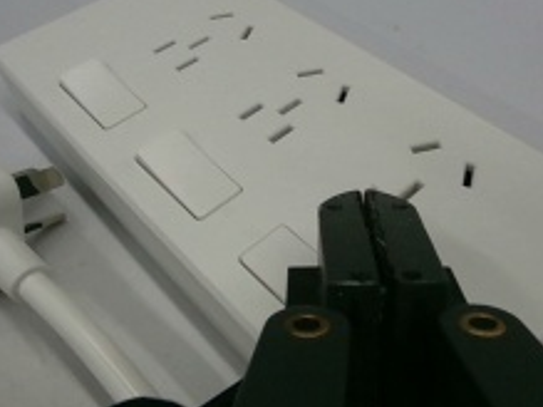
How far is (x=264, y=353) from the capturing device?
0.215 feet

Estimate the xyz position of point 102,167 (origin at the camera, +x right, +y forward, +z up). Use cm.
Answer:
(-4.4, 14.5, 0.9)

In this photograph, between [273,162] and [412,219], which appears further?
[273,162]

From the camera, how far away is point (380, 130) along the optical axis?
143mm

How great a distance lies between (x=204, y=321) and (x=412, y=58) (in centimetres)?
12.6

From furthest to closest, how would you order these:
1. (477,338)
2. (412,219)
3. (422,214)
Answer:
(422,214), (412,219), (477,338)

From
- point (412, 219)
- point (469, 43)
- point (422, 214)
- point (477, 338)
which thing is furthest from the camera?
point (469, 43)

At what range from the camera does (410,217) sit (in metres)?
0.091

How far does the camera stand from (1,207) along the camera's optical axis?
13.4 cm

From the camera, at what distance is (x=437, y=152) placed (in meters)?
0.136

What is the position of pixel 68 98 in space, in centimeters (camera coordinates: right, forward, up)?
(-5.9, 16.4, 3.1)

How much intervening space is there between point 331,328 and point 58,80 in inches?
5.32

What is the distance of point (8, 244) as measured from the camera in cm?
13.2

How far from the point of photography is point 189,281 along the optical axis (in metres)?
0.129

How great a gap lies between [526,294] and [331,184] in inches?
2.02

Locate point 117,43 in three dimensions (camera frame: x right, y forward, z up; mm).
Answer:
(-49, 179, 52)

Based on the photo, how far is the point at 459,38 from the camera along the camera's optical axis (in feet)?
0.673

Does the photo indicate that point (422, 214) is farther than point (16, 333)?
No

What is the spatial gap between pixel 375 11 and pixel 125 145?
12.7cm

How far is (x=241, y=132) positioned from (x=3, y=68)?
0.086 metres

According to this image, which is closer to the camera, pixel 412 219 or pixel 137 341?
pixel 412 219

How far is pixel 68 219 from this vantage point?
166 millimetres

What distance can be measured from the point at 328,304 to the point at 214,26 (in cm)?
12.9
